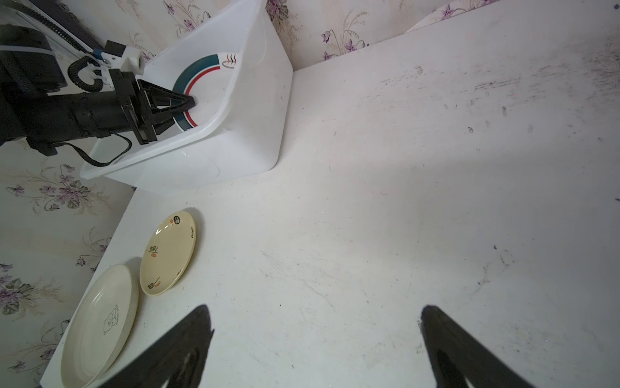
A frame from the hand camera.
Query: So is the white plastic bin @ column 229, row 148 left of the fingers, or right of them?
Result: Going by the photo, left.
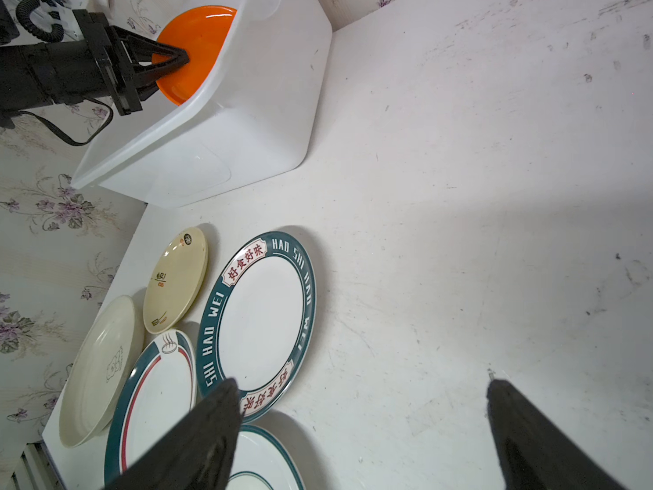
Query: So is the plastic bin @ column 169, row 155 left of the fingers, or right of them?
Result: Going by the photo, left.
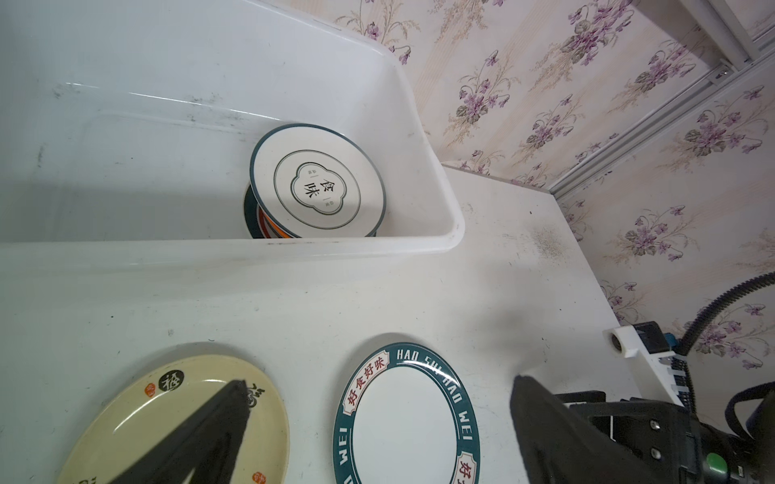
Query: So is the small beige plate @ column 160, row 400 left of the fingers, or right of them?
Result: Going by the photo, left.
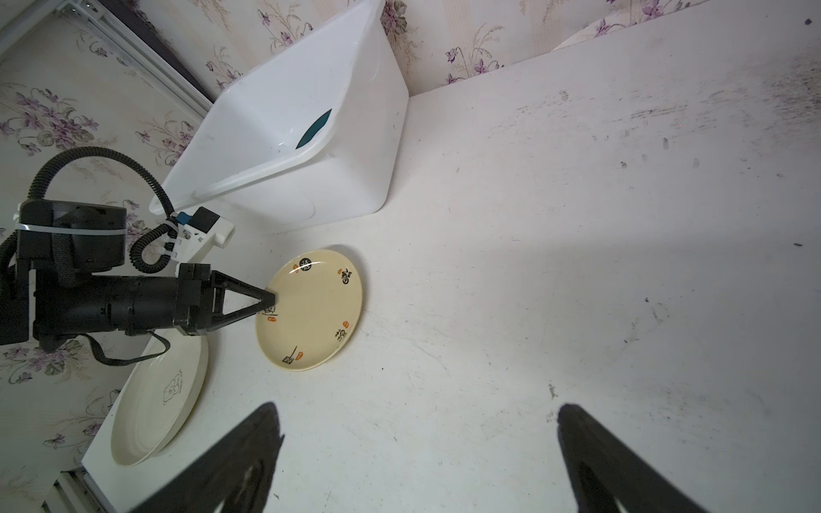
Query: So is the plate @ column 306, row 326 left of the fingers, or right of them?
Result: Going by the photo, left.
